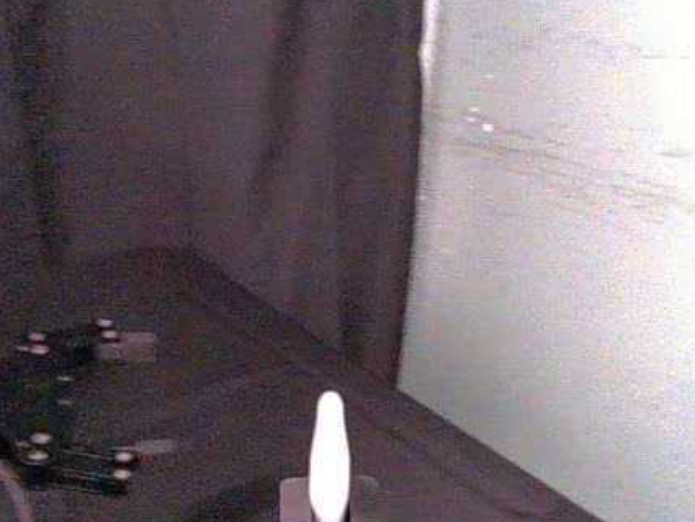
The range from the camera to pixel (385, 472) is 48 cm.
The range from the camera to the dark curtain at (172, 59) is 71 cm.
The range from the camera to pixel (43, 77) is 65 cm.
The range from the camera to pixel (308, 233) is 87 cm.
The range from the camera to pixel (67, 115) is 68 cm.
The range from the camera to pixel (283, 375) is 58 cm.
